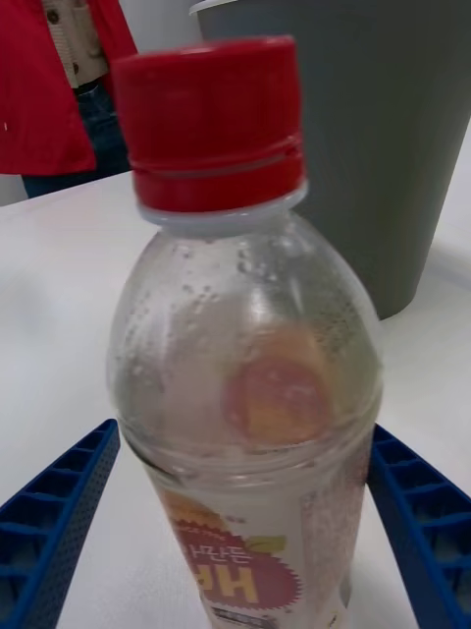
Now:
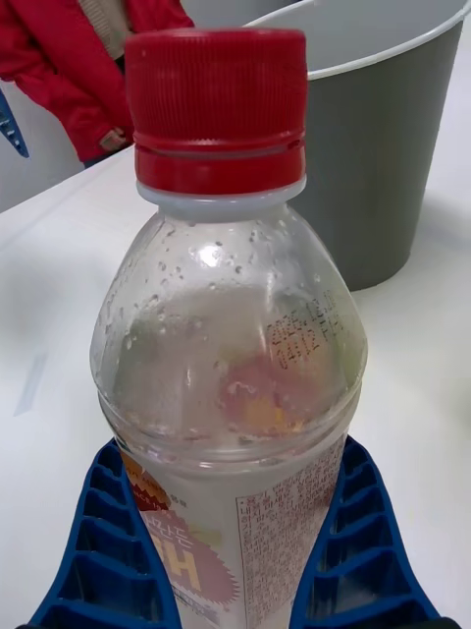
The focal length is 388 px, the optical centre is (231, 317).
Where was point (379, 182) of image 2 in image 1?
[406, 165]
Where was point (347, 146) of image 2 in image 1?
[377, 100]
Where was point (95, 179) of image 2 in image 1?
[49, 204]
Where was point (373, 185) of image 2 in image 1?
[398, 168]
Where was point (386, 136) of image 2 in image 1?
[425, 94]
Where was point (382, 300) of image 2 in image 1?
[389, 338]
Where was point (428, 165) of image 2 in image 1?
[455, 167]
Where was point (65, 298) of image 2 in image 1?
out of view
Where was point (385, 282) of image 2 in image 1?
[390, 319]
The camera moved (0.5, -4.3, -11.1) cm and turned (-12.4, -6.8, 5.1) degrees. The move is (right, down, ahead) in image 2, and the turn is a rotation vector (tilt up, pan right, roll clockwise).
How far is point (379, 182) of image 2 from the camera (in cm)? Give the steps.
In image 1: (406, 165)
Lens distortion: small
Corrected for the turn = (406, 165) rotated by (12.4, 6.8, -5.1) degrees = (471, 21)
Shift in y = 21 - 182 = -161 px
Pixels from centre = 21 - 317 = -296 px
Depth = (focal length * move down - pixels from centre * move ahead) / shift = (388 * (-4.3) - (-296) * (-11.1)) / (-161) = (-1668.4 - 3285.6) / (-161) = -4954 / (-161) = 30.8 cm
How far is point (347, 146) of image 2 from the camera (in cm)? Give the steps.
In image 1: (377, 100)
Lens distortion: small
Corrected for the turn = (377, 100) rotated by (12.4, 6.8, -5.1) degrees = (435, -64)
Shift in y = -64 - 146 = -210 px
Pixels from centre = -64 - 317 = -381 px
Depth = (focal length * move down - pixels from centre * move ahead) / shift = (388 * (-4.3) - (-381) * (-11.1)) / (-210) = (-1668.4 - 4229.1) / (-210) = -5897.5 / (-210) = 28.1 cm
